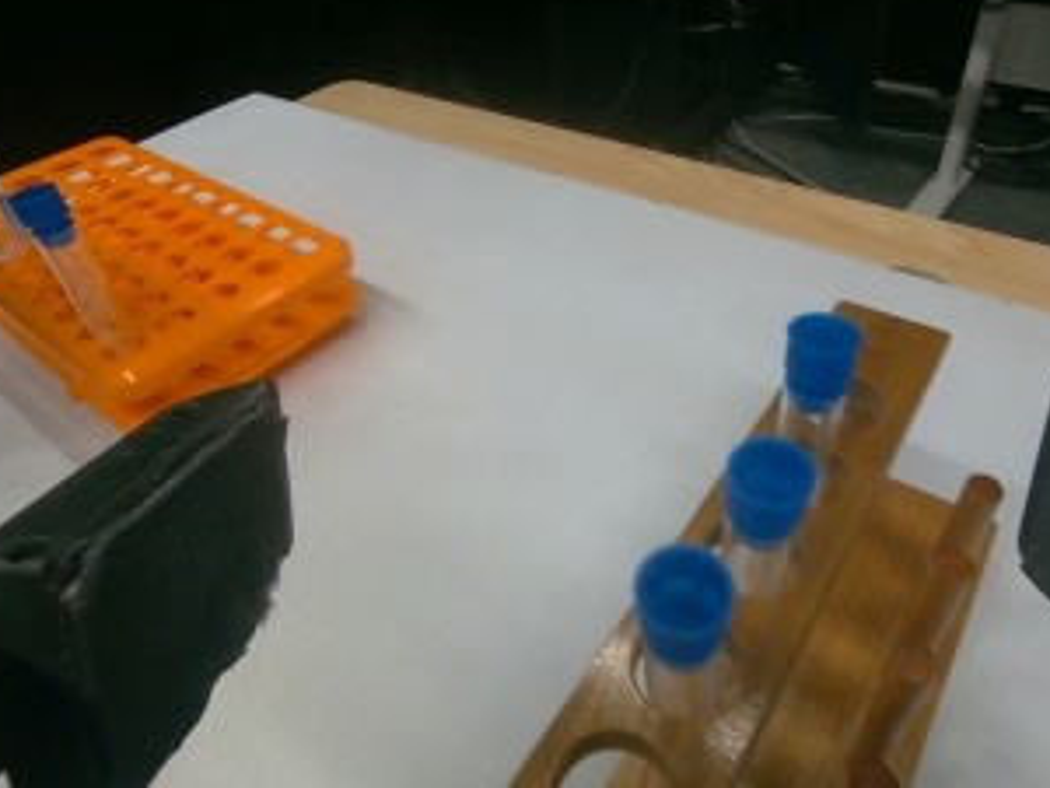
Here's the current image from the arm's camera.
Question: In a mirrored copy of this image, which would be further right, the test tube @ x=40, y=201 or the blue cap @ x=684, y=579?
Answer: the test tube

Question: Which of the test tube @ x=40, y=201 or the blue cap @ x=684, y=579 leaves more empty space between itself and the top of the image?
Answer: the blue cap

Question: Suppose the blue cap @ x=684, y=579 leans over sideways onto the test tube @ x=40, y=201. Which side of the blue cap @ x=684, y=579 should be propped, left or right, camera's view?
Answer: left

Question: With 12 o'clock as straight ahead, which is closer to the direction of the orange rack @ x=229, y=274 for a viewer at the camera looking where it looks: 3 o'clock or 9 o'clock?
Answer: 9 o'clock

